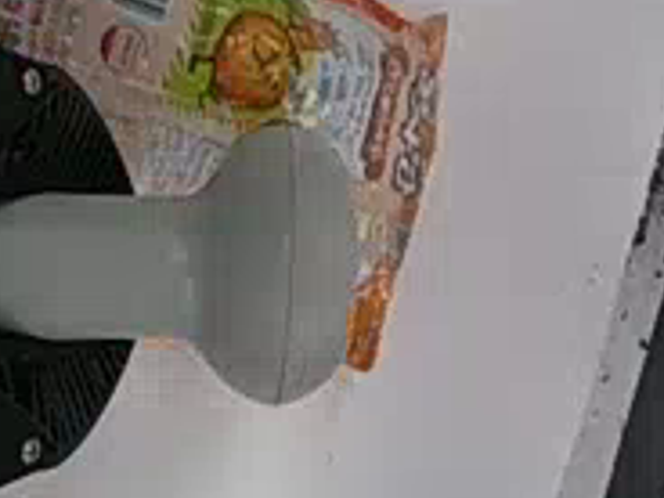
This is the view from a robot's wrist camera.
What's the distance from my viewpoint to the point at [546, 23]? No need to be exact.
About 18 inches
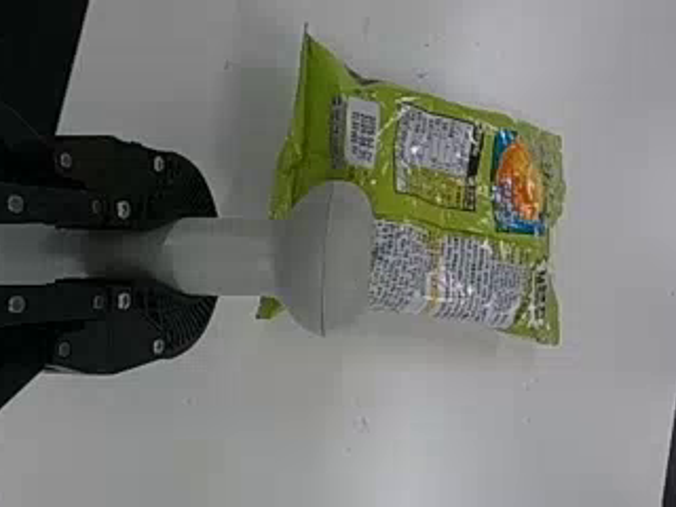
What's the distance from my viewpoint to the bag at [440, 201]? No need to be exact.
About 11 inches
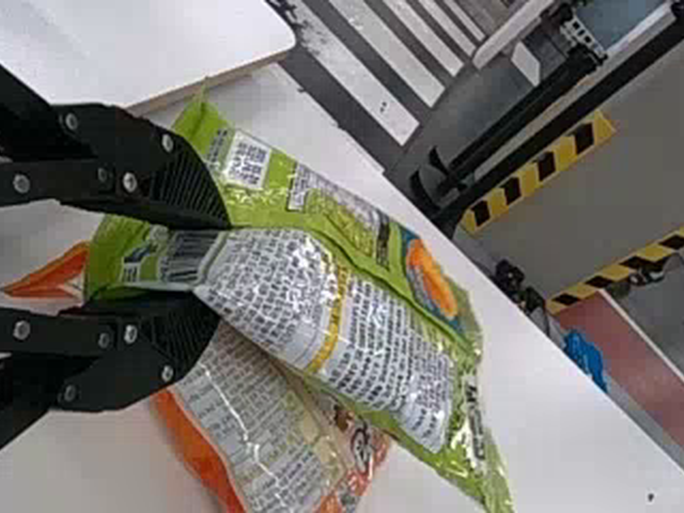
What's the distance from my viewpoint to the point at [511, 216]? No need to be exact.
About 85 inches
